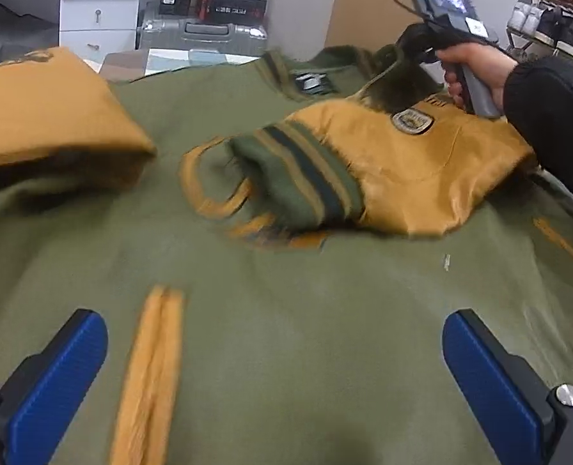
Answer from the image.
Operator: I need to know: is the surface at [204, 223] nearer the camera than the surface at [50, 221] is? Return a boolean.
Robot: False
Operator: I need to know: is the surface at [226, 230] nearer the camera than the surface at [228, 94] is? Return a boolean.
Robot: True
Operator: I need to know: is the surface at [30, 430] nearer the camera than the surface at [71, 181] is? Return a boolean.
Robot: True
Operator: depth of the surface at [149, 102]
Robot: 37.0 centimeters
